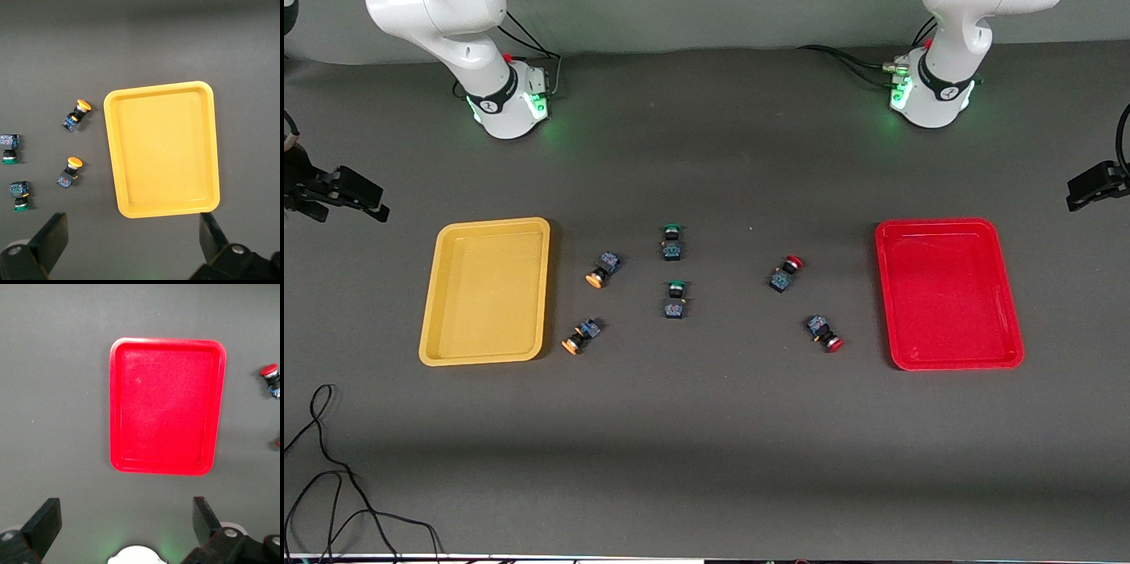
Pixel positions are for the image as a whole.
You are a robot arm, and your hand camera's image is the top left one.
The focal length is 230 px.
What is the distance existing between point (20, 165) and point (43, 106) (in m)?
0.182

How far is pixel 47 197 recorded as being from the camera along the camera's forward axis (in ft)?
2.108

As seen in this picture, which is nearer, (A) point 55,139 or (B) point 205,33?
(B) point 205,33

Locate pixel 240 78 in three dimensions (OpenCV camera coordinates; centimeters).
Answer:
(24.9, -15.4, 55.1)

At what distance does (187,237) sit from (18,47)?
681 mm

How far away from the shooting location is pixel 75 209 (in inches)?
25.29

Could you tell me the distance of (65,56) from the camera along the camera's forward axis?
57.5 cm

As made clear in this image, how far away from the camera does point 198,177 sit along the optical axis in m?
0.597

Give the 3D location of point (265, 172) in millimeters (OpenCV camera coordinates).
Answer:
(329, 84, 584)

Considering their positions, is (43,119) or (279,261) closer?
(279,261)

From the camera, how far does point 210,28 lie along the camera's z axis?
0.539 meters

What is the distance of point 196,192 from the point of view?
23.73 inches

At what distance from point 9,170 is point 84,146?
0.231m

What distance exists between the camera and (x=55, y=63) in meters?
0.579

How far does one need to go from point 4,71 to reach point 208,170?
1.946 ft

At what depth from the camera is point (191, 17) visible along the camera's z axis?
1.766 ft

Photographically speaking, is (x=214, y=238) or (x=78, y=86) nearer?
(x=214, y=238)
